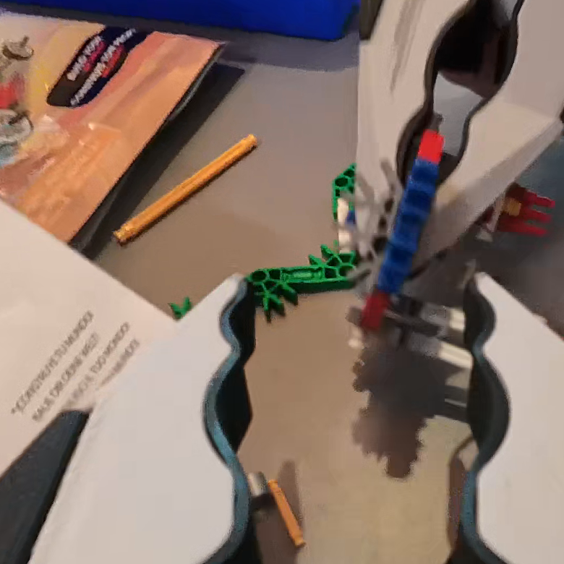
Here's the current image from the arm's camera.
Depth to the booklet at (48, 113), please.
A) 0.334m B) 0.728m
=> A
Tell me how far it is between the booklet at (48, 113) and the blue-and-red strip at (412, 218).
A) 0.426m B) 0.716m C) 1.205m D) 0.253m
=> D
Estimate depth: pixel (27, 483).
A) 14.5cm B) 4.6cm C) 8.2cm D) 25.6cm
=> C
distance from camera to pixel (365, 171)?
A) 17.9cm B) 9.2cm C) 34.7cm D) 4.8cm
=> A
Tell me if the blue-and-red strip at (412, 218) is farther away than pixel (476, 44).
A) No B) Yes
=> A
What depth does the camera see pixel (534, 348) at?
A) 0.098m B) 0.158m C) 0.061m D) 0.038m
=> A
